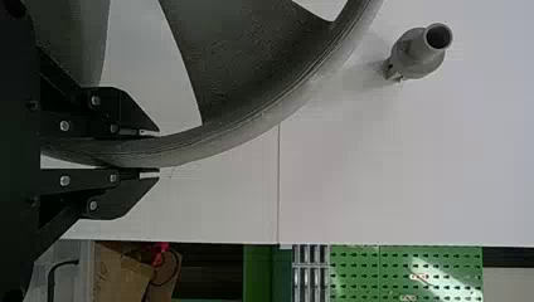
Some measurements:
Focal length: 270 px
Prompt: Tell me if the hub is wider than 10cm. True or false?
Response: False.

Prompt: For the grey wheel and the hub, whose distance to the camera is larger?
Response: The more distant is the hub.

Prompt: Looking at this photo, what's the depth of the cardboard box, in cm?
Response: 74.3cm from the camera.

